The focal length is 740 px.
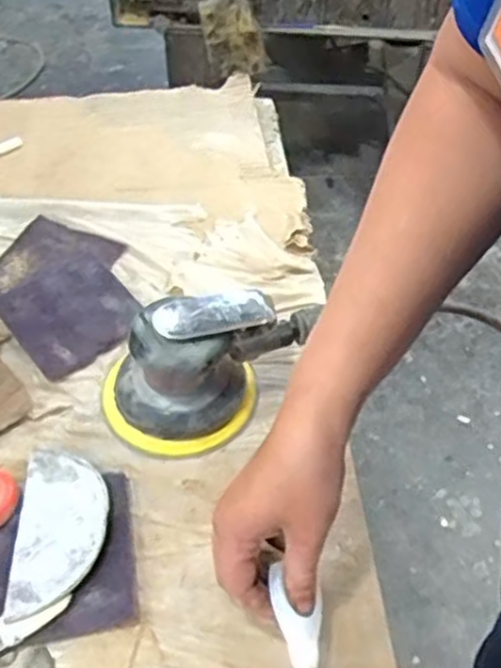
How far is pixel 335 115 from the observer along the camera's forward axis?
6.976 ft

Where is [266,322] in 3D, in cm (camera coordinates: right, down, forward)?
(1.2, -1.0, 54.6)

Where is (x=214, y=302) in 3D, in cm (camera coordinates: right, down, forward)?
(-2.6, -2.4, 54.4)

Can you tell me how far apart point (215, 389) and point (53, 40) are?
2196mm

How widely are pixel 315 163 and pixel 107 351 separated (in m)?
1.479

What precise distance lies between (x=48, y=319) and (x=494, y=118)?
15.94 inches

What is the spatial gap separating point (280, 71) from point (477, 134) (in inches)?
69.04

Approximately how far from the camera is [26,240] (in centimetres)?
71.3

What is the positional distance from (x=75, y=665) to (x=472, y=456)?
3.533 ft

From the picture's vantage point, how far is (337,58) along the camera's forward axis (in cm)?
204.3

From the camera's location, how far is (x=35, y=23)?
8.175ft

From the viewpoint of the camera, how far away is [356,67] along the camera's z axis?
6.887ft

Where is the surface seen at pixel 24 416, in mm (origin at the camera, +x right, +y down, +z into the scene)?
(-169, 60, 581)

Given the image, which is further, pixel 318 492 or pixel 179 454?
pixel 179 454

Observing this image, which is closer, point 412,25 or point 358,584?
point 358,584

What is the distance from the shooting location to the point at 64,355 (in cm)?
62.0

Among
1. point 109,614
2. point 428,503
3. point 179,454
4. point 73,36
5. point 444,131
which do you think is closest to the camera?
point 444,131

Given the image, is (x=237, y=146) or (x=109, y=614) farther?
(x=237, y=146)

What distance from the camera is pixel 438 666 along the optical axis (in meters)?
1.147

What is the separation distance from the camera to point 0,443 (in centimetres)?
56.9

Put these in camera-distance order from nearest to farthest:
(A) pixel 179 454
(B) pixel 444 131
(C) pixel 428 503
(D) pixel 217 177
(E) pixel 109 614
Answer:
(B) pixel 444 131, (E) pixel 109 614, (A) pixel 179 454, (D) pixel 217 177, (C) pixel 428 503

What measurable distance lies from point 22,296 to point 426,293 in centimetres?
37.7

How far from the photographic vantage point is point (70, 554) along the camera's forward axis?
49.8 cm
